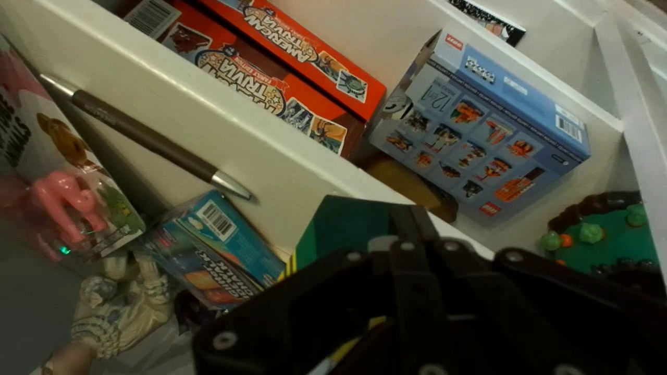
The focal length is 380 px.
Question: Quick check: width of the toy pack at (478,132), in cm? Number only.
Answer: 19.4

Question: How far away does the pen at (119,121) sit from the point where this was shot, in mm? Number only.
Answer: 215

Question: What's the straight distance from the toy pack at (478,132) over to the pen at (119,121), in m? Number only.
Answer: 0.324

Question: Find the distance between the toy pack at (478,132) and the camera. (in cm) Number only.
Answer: 39.6

